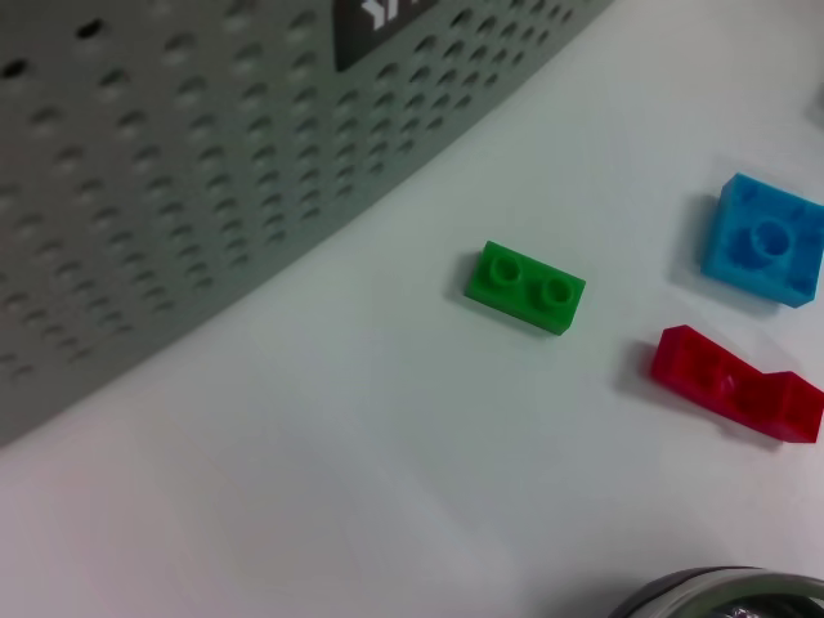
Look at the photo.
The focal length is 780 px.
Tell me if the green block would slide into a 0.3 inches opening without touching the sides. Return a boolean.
False

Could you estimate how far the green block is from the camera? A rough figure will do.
Looks like 9 inches.

